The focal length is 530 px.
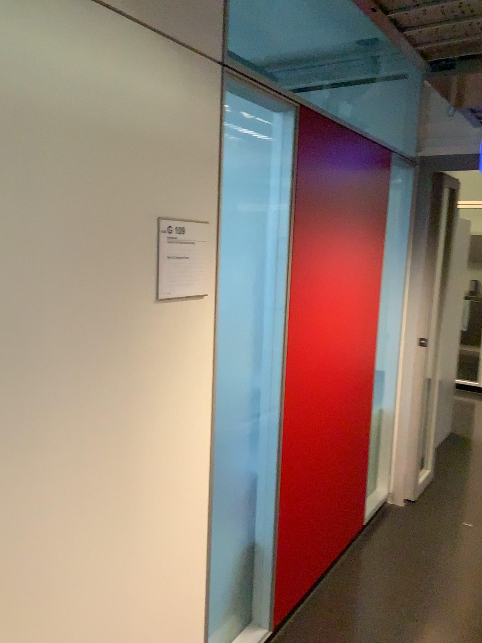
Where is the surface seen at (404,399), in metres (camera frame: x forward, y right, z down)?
(3.32, 1.02, 0.53)

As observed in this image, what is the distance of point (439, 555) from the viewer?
114 inches

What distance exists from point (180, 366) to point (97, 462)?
35 cm

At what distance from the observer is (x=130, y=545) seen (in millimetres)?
1406

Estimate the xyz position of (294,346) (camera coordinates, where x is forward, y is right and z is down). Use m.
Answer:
(2.07, 0.21, 0.12)

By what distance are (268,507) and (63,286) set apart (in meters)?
1.42

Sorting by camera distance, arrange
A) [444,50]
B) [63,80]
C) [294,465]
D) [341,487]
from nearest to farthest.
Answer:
1. [63,80]
2. [444,50]
3. [294,465]
4. [341,487]

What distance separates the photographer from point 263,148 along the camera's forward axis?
197 centimetres

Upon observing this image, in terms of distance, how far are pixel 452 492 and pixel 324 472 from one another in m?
1.62

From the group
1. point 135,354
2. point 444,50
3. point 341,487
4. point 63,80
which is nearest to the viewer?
point 63,80

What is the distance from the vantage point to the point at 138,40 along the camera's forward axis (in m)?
1.25

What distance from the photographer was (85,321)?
1198mm

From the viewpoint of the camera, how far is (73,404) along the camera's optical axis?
47.0 inches

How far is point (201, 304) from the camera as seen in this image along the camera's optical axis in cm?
153

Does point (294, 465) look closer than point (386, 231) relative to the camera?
Yes

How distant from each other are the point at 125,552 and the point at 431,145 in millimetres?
2727

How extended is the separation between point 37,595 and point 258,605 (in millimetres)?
1350

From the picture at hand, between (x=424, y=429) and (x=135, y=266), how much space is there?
2.99 metres

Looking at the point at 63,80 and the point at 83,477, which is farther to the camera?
the point at 83,477

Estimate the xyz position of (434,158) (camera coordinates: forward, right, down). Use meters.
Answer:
(3.10, 1.13, -0.91)

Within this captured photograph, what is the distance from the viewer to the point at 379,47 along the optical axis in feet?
10.4

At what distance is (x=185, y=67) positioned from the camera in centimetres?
141

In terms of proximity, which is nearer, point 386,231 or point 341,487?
point 341,487
